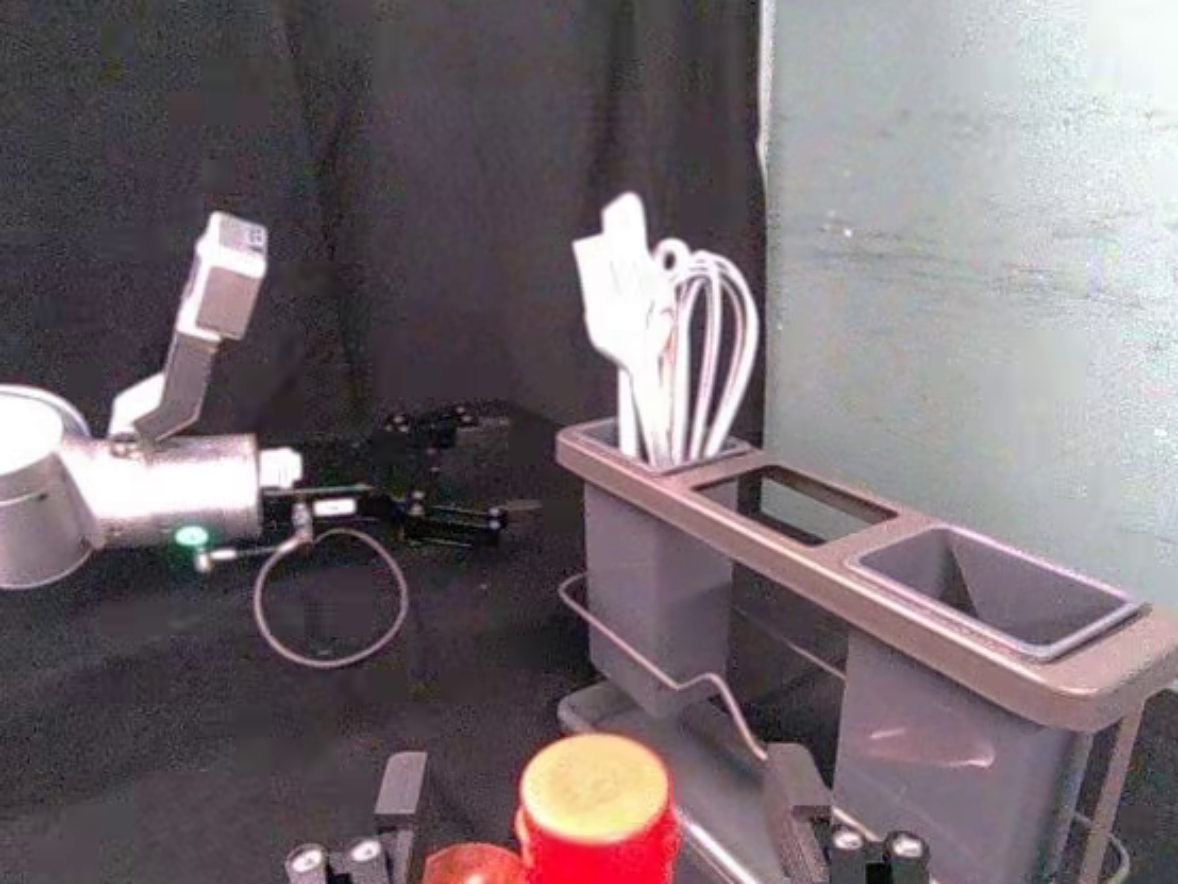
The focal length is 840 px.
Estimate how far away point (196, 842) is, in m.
0.377
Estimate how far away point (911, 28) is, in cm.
77.7
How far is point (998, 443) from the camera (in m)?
0.803
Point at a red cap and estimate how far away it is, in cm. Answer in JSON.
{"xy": [596, 825], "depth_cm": 14.8}
